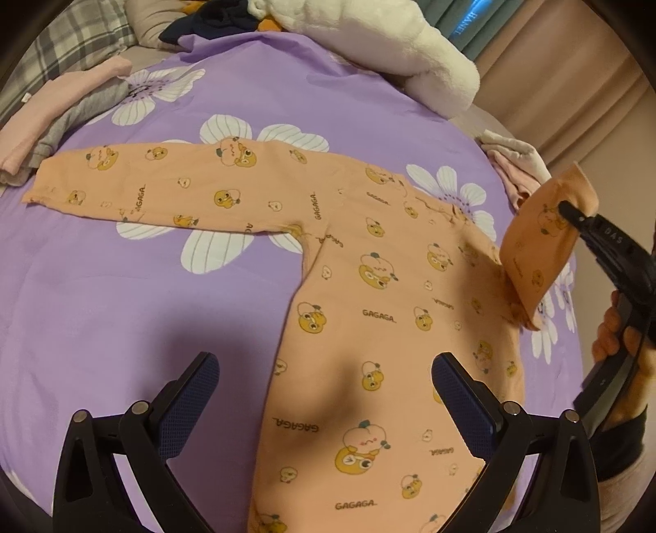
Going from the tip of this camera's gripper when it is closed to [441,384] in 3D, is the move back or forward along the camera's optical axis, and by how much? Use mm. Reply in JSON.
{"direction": "back", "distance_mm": 33}

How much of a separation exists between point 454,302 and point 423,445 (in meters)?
0.169

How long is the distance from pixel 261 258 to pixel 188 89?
0.998ft

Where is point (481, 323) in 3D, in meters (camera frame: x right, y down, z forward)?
(0.202, 0.055, 0.284)

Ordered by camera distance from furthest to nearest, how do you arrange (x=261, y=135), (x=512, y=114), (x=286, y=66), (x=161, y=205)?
(x=512, y=114) > (x=286, y=66) > (x=261, y=135) > (x=161, y=205)

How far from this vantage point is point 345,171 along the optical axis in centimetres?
29.6

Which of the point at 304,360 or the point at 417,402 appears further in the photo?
the point at 417,402

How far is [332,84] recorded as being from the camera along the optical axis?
0.366 meters

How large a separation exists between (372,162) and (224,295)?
0.287 m

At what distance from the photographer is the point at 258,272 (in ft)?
0.659

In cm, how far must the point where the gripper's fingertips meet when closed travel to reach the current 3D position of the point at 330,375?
6.0

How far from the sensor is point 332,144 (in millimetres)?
323

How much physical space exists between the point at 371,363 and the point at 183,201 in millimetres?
217

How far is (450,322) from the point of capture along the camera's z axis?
257 millimetres

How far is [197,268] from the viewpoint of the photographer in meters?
0.180

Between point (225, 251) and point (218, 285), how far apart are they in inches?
1.23

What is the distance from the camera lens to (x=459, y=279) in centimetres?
30.0

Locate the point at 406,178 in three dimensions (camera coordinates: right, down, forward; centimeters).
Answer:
(12.5, -16.3, 36.2)

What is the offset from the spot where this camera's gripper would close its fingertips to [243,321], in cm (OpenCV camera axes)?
(-6.2, -0.5, 4.8)

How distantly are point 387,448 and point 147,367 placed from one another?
0.193 meters

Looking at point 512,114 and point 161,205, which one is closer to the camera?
point 161,205

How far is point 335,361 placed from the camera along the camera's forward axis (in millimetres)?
185

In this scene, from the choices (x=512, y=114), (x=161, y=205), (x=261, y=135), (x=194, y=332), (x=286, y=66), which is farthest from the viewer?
(x=512, y=114)

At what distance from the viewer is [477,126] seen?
630 millimetres

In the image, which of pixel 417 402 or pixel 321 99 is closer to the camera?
pixel 417 402

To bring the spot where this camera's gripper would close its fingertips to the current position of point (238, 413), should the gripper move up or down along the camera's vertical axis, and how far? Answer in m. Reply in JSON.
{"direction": "down", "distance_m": 0.055}

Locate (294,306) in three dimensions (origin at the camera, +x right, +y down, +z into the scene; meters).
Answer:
(-0.024, 0.019, 0.187)
